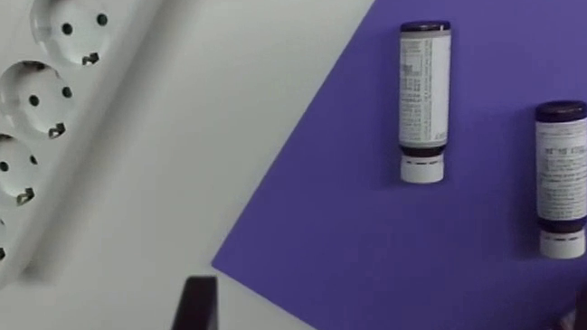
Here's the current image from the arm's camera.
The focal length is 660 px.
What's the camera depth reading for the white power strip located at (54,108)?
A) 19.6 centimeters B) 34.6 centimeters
B
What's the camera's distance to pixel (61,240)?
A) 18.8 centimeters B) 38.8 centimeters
B
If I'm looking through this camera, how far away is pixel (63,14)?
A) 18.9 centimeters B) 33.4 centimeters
B
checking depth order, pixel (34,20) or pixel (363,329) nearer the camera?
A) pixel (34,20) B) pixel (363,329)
A
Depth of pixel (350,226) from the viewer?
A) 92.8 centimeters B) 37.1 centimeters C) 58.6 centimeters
B
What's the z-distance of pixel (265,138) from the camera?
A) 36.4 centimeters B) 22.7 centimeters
A
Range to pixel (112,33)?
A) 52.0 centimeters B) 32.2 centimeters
B
